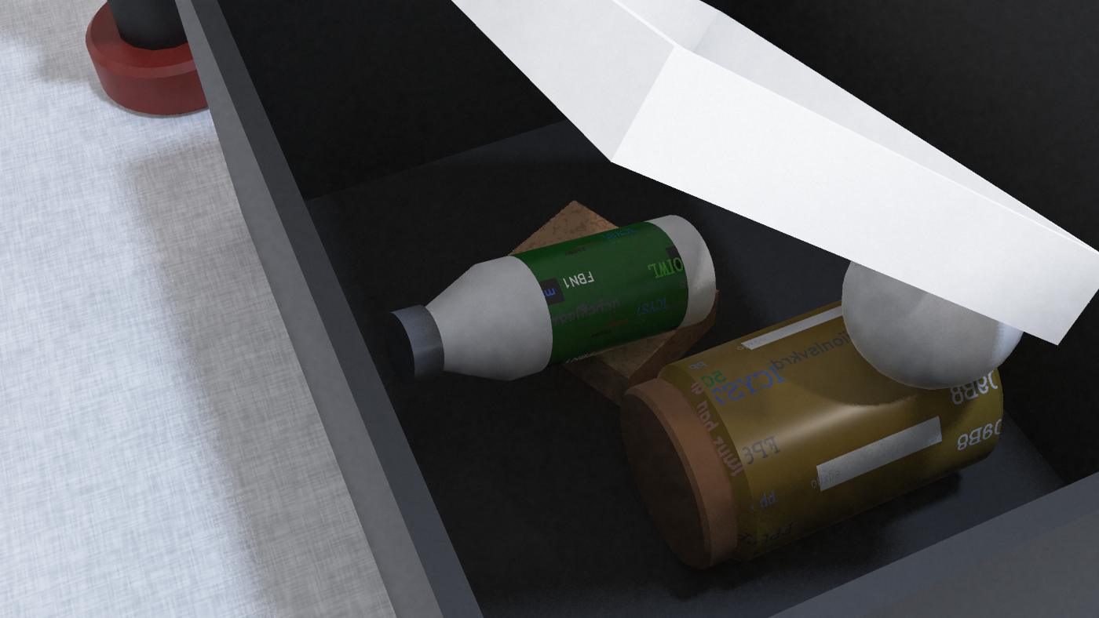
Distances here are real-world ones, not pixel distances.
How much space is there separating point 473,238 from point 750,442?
22.9 centimetres

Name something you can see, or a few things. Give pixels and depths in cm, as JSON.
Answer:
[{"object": "bottle", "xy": [557, 304], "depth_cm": 48.6}, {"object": "tray", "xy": [790, 151], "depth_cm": 29.6}]

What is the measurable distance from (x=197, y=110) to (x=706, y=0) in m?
0.30

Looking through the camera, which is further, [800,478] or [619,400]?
[619,400]

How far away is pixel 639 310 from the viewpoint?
506mm

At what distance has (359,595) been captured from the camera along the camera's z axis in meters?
0.51

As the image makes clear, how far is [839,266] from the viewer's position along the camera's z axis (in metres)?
0.61

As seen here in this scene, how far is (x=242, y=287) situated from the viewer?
2.017ft

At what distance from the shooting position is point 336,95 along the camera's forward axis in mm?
604

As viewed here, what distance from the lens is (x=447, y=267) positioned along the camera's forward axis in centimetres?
61.7

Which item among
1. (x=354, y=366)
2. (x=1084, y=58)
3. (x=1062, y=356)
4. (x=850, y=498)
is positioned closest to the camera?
(x=354, y=366)

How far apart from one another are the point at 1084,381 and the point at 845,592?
0.28 meters

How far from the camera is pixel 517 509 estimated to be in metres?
0.53

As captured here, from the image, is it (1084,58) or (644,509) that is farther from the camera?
(644,509)

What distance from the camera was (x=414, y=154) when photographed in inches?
25.83

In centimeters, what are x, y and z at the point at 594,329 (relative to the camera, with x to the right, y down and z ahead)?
(1.9, 0.9, 49.7)

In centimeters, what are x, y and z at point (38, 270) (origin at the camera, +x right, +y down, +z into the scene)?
(-26.6, -2.0, 62.4)

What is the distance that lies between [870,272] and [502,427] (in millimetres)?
196
